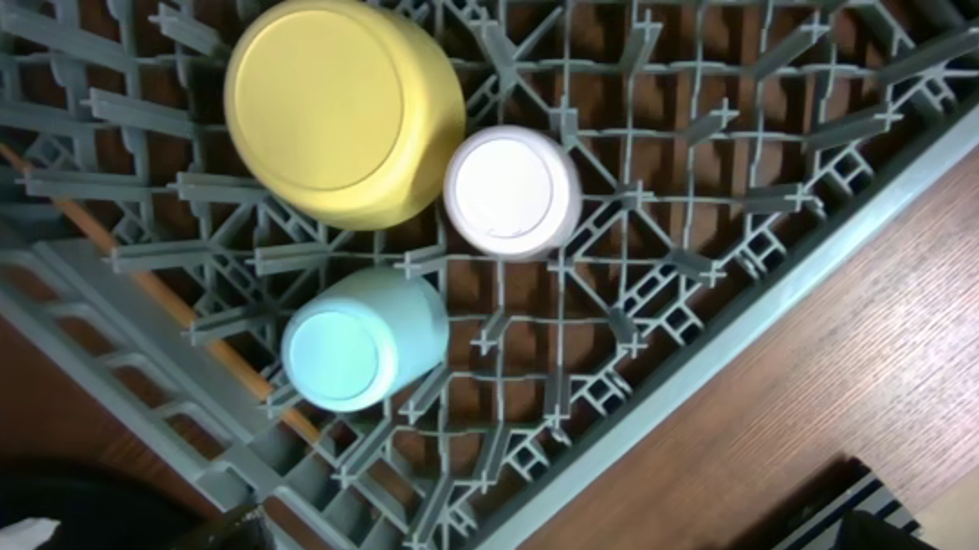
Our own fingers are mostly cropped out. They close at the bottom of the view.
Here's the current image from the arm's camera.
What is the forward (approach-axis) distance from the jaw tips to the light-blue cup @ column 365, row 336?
The light-blue cup @ column 365, row 336 is 17.8 centimetres ahead.
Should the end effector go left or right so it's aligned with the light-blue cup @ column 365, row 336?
Should be left.
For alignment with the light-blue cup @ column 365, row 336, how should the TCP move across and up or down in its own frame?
Move the gripper 8.9 centimetres to the left and 5.0 centimetres down.
